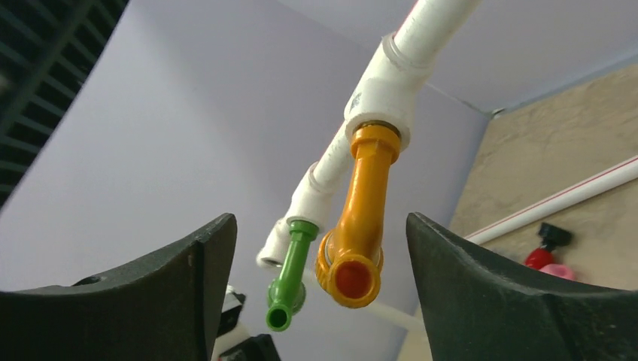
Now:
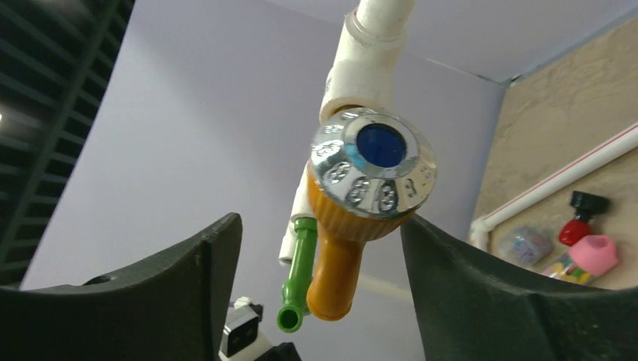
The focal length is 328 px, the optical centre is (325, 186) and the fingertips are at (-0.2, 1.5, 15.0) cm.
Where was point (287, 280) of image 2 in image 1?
[277, 281]
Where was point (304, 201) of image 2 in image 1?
[302, 204]
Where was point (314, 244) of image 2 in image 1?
[306, 247]
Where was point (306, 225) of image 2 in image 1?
[301, 228]
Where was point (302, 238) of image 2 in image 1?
[296, 240]
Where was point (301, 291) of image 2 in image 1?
[290, 292]
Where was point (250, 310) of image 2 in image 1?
[235, 298]
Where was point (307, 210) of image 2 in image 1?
[304, 213]
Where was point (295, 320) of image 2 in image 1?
[284, 319]
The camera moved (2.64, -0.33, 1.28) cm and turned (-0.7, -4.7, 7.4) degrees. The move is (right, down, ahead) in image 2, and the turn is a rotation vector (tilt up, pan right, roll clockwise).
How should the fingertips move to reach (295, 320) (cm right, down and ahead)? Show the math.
In image 1: (284, 319)
Lens distortion: small
Without the rotation = (284, 319) rotated by (0.7, 4.7, -7.4) degrees = (328, 316)
Disparity in x = 328 − 295 = 33 px
Pixels from centre = 328 − 325 = 3 px
Depth = (focal length × move right − pixels from centre × move ahead) ÷ disparity = (328 × 2.64 − 3 × 1.28) ÷ 33 = (865.92 − 3.84) ÷ 33 = 862.08 ÷ 33 = 26.1 cm
Right of the camera = (x − centre x) × depth ÷ focal length = (295 − 325) × 26.1 ÷ 328 = -2.4 cm
Down from the camera = (y − centre y) × depth ÷ focal length = (320 − 186) × 26.1 ÷ 328 = 10.7 cm
From the fingertips = (right, down, depth) − fingertips = (-2.4, 10.7, 26.1) − (-0.2, 1.5, 15.0) = (-2.2, 9.2, 11.1) cm
Would the fingertips close on that exact spot? no
